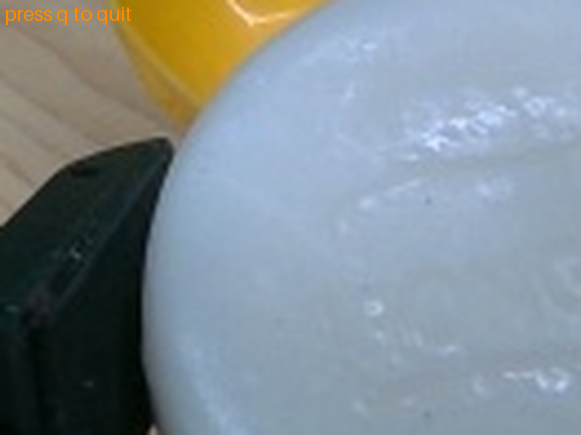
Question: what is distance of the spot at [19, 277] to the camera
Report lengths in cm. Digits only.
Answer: 7.6

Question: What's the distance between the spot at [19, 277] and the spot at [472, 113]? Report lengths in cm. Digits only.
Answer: 3.7

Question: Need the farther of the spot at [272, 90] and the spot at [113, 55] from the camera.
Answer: spot at [113, 55]

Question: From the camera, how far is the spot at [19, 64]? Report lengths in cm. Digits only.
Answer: 25.4

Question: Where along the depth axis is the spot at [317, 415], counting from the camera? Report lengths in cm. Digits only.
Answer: 7.1

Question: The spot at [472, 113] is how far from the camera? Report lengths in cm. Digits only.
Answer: 7.6

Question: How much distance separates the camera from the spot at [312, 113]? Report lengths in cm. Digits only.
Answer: 8.0

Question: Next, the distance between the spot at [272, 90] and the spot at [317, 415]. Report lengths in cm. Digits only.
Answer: 2.7

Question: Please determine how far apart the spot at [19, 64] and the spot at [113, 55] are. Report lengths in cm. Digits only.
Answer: 2.4

